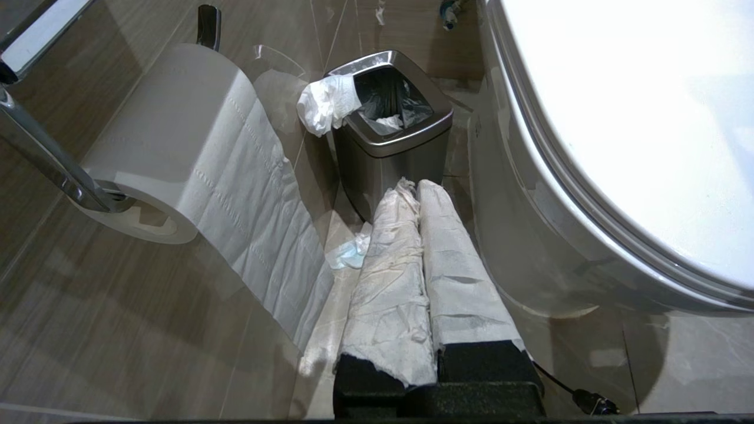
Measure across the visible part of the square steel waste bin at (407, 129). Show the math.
Physical size: about 22.0 cm
Endpoints: (335, 146), (452, 119)
Size in the image = sqrt((452 - 335)^2 + (146 - 119)^2) = 120 px
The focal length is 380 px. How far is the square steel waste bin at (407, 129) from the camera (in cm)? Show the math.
Depth = focal length * physical size / size in the image = 380 * 22.0 / 120 = 69.7 cm
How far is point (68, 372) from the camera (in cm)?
22.8
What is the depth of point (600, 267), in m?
0.389
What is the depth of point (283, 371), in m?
0.645
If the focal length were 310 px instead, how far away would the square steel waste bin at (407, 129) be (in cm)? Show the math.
Depth = focal length * physical size / size in the image = 310 * 22.0 / 120 = 56.8 cm
